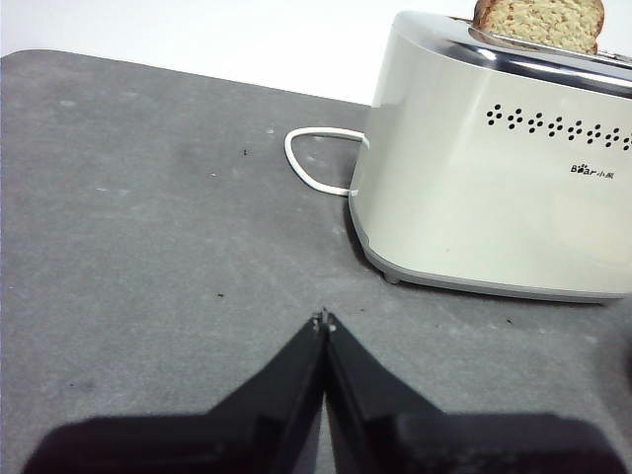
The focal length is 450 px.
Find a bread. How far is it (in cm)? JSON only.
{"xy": [558, 24], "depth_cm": 34.2}
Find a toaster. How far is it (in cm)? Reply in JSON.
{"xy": [490, 188], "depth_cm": 30.0}
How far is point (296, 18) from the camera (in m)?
0.715
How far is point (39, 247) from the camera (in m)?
0.321
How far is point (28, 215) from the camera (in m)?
0.348
